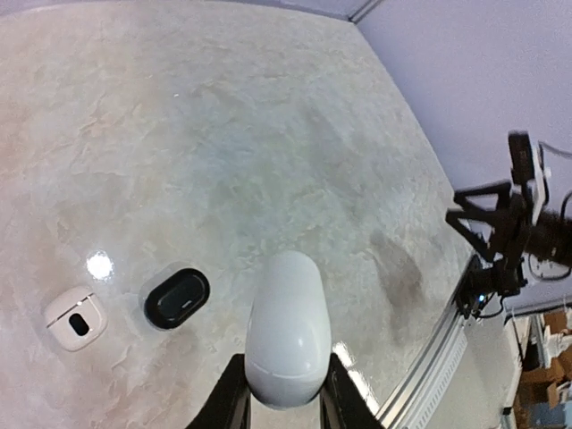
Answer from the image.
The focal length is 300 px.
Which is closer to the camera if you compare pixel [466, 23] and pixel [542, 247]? That's pixel [542, 247].
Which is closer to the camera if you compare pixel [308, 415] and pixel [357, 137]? That's pixel [308, 415].
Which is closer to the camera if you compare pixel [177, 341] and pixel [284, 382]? That's pixel [284, 382].
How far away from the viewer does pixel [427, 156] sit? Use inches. It's roughly 27.0 inches from the lens.
